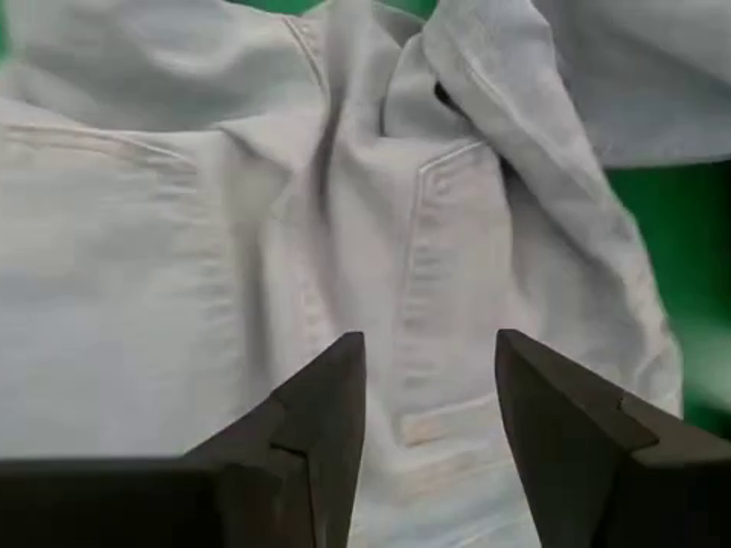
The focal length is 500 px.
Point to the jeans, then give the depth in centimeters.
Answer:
(363, 261), 25.1 centimeters

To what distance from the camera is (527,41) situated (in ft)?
0.807

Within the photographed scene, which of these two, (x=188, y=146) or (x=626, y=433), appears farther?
(x=188, y=146)

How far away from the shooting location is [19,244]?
0.233m

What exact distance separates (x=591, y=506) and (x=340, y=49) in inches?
10.63

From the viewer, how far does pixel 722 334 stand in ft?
1.251

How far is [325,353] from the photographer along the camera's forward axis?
89 millimetres

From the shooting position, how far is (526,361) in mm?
89

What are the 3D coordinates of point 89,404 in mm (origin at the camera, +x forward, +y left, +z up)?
(233, 128, -60)

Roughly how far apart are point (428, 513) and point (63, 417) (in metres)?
0.185

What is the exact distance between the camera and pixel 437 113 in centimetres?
26.1

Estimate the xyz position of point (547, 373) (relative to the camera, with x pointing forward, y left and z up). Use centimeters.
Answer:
(8.2, -3.1, -1.7)

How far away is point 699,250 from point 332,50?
12.71 inches

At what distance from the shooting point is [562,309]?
28.5cm

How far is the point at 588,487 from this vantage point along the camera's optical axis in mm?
72

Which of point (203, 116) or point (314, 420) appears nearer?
point (314, 420)

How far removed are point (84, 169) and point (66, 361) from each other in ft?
0.293
